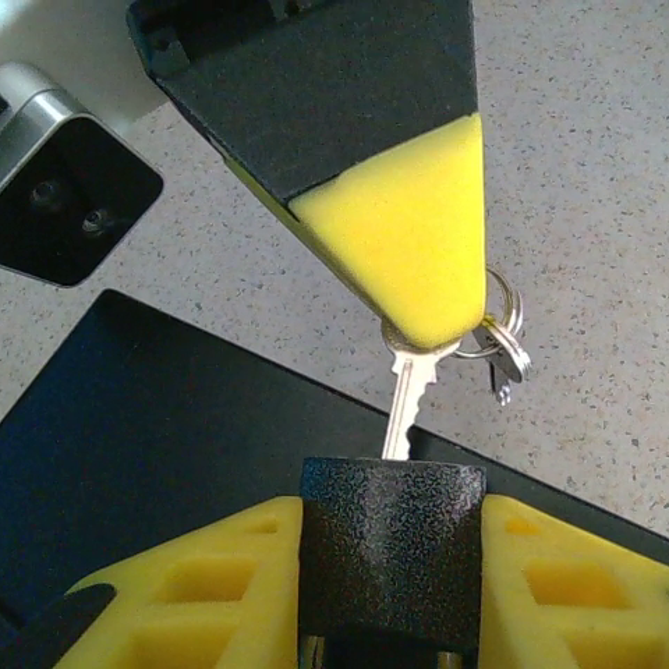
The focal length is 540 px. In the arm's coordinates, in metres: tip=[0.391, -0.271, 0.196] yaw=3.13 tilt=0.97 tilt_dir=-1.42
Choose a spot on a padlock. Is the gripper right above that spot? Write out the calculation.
Padlock: pixel (393, 537)
Where the gripper would land: (389, 533)
Gap right in the image: about 0.003 m
Gap up in the image: about -0.002 m
Image right, in the arm's axes = (cos(yaw), sin(yaw)) = (cos(3.13), sin(3.13)) = (-1.000, 0.012)
Image up, in the arm's axes = (-sin(yaw), cos(yaw)) = (-0.012, -1.000)
Move = gap right * image right + gap up * image up = 0.003 * (-1.000, 0.012) + (-0.002) * (-0.012, -1.000) = (-0.003, 0.002) m
Target = tip + move = (0.391, -0.271) + (-0.003, 0.002) = (0.388, -0.269) m
Length of the move = sqrt((-0.003)^2 + 0.002^2) = 0.004 m
Lined up (within 0.02 m)? 0.004 < 0.02, so yes
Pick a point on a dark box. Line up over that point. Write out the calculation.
Dark box: pixel (145, 446)
Where the gripper would land: (389, 533)
Gap right in the image: about -0.058 m
Gap up in the image: about 0.020 m
Image right, in the arm's axes = (cos(yaw), sin(yaw)) = (cos(3.13), sin(3.13)) = (-1.000, 0.012)
Image up, in the arm's axes = (-sin(yaw), cos(yaw)) = (-0.012, -1.000)
Move = gap right * image right + gap up * image up = -0.058 * (-1.000, 0.012) + 0.020 * (-0.012, -1.000) = (0.058, -0.021) m
Target = tip + move = (0.391, -0.271) + (0.058, -0.021) = (0.449, -0.292) m
Length of the move = sqrt(0.058^2 + (-0.021)^2) = 0.062 m
Already lined up (within 0.02 m)? 0.062 >= 0.02, so no
